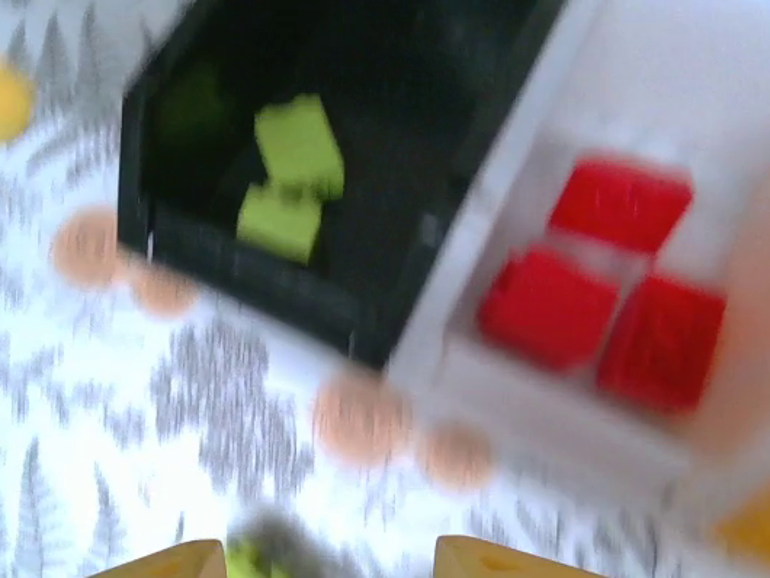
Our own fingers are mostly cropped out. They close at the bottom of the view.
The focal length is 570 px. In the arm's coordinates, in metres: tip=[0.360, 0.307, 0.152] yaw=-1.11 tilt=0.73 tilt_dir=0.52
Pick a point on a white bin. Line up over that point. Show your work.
White bin: at (538, 394)
Going straight down, the gripper lands at: (344, 536)
Offset right in the picture ≈ 0.069 m
Offset up in the picture ≈ 0.046 m
Picture right, in the arm's axes = (cos(yaw), sin(yaw)) = (cos(-1.11), sin(-1.11)) = (0.445, -0.896)
Picture up, in the arm's axes = (-sin(yaw), cos(yaw)) = (0.896, 0.445)
Move = offset right × picture right + offset up × picture up = 0.069 × (0.445, -0.896) + 0.046 × (0.896, 0.445) = (0.072, -0.041) m
Target = tip + move = (0.360, 0.307) + (0.072, -0.041) = (0.432, 0.266) m
Length of the move = √(0.072² + (-0.041)²) = 0.083 m
Lined up already (within 0.02 m)? 0.083 ≥ 0.02, so no
